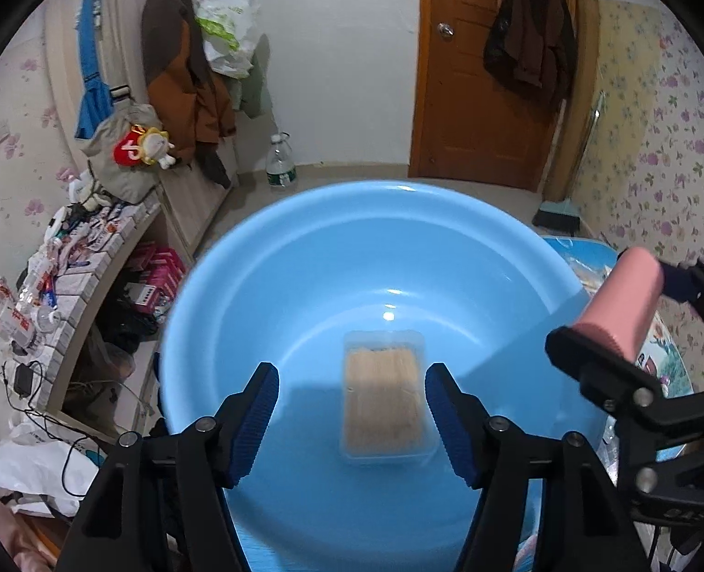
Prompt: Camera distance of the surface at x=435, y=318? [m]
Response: Approximately 0.240 m

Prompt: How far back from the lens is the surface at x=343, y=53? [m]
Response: Approximately 1.011 m

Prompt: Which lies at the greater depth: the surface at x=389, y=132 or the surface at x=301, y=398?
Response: The surface at x=389, y=132

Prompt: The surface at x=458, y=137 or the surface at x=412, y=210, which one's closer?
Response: The surface at x=412, y=210

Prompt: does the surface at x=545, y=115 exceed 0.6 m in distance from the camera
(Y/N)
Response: Y

